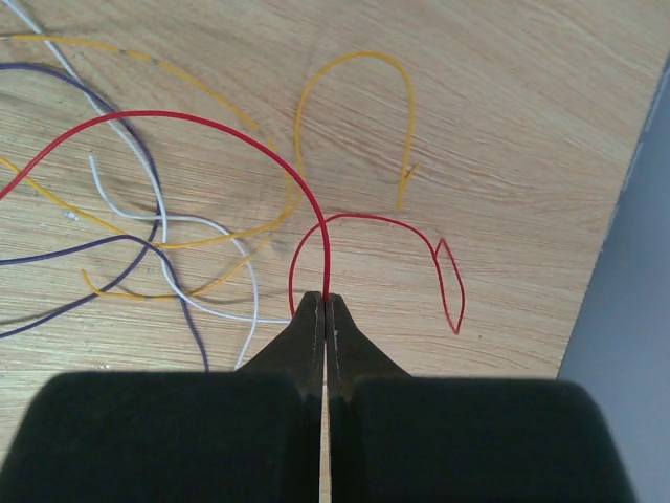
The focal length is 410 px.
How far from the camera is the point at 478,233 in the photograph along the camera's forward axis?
0.30 m

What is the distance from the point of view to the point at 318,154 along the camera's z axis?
0.23 m

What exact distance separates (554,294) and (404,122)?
217 millimetres

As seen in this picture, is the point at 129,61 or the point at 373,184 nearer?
the point at 129,61

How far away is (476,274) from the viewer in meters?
0.31

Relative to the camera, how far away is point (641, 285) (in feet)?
1.32

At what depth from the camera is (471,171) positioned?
281 millimetres

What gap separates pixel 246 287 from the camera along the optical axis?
23.0cm

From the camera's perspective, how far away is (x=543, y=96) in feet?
0.96

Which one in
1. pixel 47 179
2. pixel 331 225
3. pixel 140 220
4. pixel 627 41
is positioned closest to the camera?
pixel 47 179

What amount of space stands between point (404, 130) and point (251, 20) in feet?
0.34

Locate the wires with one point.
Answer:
(156, 113)

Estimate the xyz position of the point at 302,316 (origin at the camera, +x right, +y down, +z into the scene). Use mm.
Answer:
(-10, 18, 115)

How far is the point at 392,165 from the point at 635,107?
9.61 inches

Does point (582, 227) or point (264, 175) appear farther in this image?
point (582, 227)

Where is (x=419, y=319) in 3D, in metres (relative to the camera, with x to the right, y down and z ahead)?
(0.059, 0.046, 0.294)

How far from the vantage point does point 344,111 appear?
23.0 centimetres

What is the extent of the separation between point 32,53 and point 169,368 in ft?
0.52

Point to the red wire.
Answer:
(209,123)
